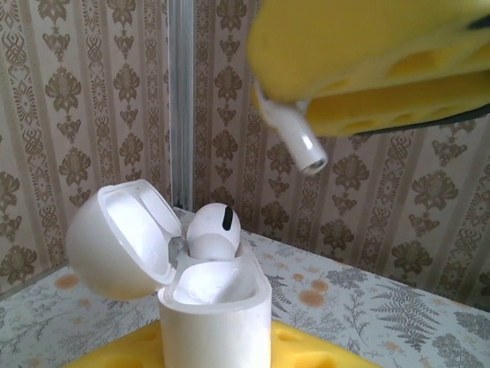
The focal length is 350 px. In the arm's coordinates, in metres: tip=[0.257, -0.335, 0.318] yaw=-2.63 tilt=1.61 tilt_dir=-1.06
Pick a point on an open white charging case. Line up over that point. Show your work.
Open white charging case: at (212, 327)
Spot straight below the gripper: (217, 338)
Gap right in the picture ≈ -0.002 m
Gap up in the picture ≈ -0.028 m, ignoring height (the point only appears above the landing spot because of the viewpoint)
Picture right, in the arm's axes = (cos(yaw), sin(yaw)) = (cos(-2.63), sin(-2.63)) = (-0.872, -0.490)
Picture up, in the arm's axes = (-sin(yaw), cos(yaw)) = (0.490, -0.872)
Move = gap right × picture right + gap up × picture up = -0.002 × (-0.872, -0.490) + (-0.028) × (0.490, -0.872) = (-0.012, 0.025) m
New position = tip + move = (0.257, -0.335) + (-0.012, 0.025) = (0.245, -0.310) m
Length of the move = √((-0.012)² + 0.025²) = 0.028 m
Already lined up (within 0.02 m)? 0.028 ≥ 0.02, so no
